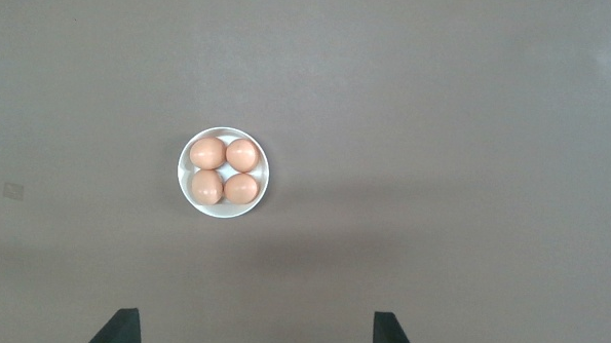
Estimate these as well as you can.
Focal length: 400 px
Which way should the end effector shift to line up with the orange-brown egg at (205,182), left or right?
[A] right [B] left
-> B
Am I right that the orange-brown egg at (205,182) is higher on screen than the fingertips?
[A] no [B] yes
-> B
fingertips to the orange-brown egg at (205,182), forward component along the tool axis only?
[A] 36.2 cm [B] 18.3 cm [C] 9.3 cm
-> A
